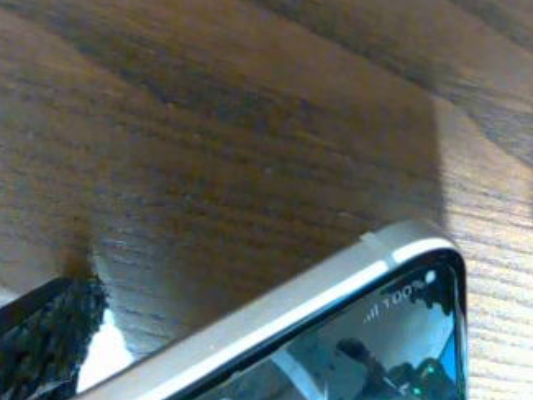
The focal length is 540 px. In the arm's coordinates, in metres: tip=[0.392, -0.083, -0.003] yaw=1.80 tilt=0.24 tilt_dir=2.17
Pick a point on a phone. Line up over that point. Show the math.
Phone: at (343, 348)
Where the gripper would land: (311, 275)
Gap right in the image ≈ -0.003 m
Gap up in the image ≈ 0.015 m (as if seen from straight overhead; perspective puts the point's pixel below the landing spot)
Image right, in the arm's axes = (cos(yaw), sin(yaw)) = (cos(1.80), sin(1.80)) = (-0.227, 0.974)
Image up, in the arm's axes = (-sin(yaw), cos(yaw)) = (-0.974, -0.227)
Move = gap right · image right + gap up · image up = -0.003 · (-0.227, 0.974) + 0.015 · (-0.974, -0.227) = (-0.014, -0.006) m
New position = tip + move = (0.392, -0.083) + (-0.014, -0.006) = (0.378, -0.089) m
Length of the move = √((-0.014)² + (-0.006)²) = 0.015 m
Lined up before the move (within 0.02 m)? 0.015 < 0.02, so yes
